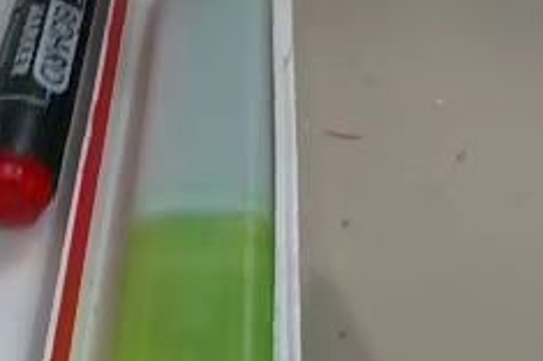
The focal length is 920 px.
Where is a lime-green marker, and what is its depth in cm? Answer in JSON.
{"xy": [195, 329], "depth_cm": 14.7}
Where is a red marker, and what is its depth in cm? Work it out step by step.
Position in the image: (45, 45)
Edge pixels: (11, 25), (85, 43)
Apparent size = sqrt((85 - 11)^2 + (43 - 25)^2) = 76 px
Physical size ≈ 1.6 cm
Distance from the camera = focal length * physical size / apparent size = 920 * 1.6 / 76 = 19.4 cm
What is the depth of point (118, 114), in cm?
19.0
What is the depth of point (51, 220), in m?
0.18
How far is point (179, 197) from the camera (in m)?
0.17
